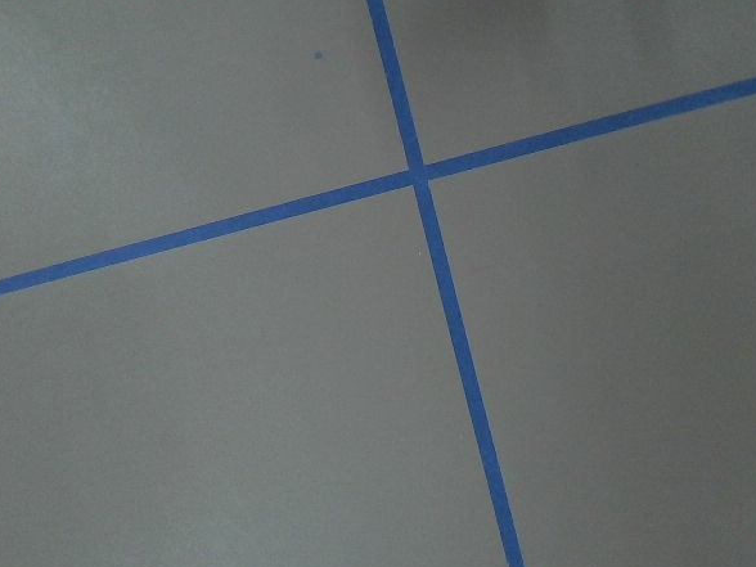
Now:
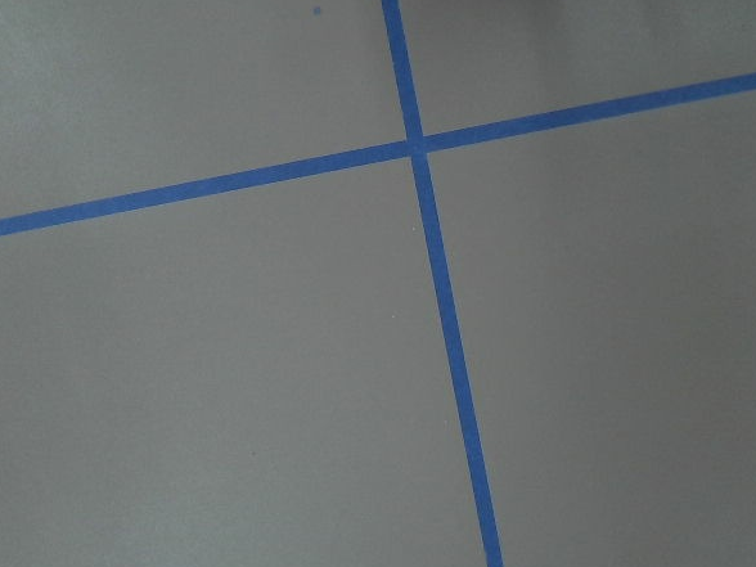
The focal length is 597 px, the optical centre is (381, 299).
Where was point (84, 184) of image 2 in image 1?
[115, 231]
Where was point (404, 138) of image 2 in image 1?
[406, 168]
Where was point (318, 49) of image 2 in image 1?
[320, 91]
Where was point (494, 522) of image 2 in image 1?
[515, 533]
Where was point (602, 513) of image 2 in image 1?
[622, 521]
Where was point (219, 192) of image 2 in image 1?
[237, 230]
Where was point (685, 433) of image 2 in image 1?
[701, 439]
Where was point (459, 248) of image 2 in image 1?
[465, 270]
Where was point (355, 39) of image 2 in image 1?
[355, 79]
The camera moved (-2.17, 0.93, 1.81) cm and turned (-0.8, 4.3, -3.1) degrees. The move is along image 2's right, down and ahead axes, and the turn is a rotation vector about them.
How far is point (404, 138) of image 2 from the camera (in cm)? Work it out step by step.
In image 1: (406, 168)
Lens distortion: small
Without the rotation = (406, 168) rotated by (0.8, -4.3, 3.1) degrees = (368, 160)
Shift in x = 368 - 404 = -36 px
Pixels from centre = 368 - 381 = -13 px
Depth = (focal length * move right - pixels from centre * move ahead) / shift = (597 * (-2.17) - (-13) * 1.81) / (-36) = (-1295.49 - (-23.53)) / (-36) = -1271.96 / (-36) = 35.3 cm
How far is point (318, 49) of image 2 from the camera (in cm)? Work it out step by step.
In image 1: (320, 91)
Lens distortion: small
Without the rotation = (320, 91) rotated by (0.8, -4.3, 3.1) degrees = (286, 75)
Shift in x = 286 - 318 = -32 px
Pixels from centre = 286 - 381 = -95 px
Depth = (focal length * move right - pixels from centre * move ahead) / shift = (597 * (-2.17) - (-95) * 1.81) / (-32) = (-1295.49 - (-171.95)) / (-32) = -1123.54 / (-32) = 35.1 cm
